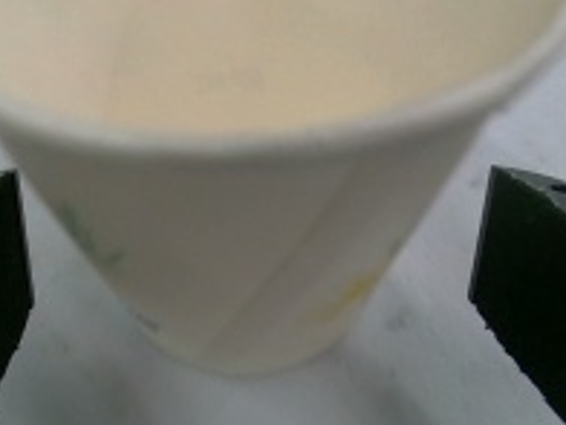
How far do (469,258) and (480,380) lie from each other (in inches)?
0.99

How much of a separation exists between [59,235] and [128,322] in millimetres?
26

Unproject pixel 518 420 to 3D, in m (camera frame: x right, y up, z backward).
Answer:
(0.041, -0.036, -0.113)

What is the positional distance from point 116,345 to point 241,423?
0.092 feet

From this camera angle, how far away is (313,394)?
11.4 cm

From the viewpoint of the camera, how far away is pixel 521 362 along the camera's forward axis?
0.095 m

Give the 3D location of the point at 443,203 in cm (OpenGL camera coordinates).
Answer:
(3.3, 0.2, -13.8)

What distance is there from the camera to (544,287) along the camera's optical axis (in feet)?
0.296

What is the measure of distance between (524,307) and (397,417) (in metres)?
0.032

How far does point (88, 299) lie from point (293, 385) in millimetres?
44

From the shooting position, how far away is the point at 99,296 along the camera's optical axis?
0.402 ft

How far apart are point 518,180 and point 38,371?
0.089m

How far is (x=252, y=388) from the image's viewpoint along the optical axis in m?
0.114

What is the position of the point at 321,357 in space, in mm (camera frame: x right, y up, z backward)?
(7, -27, -118)

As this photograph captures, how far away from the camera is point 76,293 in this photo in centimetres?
12.2

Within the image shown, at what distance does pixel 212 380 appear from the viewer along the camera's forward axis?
0.375 feet

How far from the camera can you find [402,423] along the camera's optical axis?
0.367 ft

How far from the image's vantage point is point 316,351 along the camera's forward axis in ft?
0.371
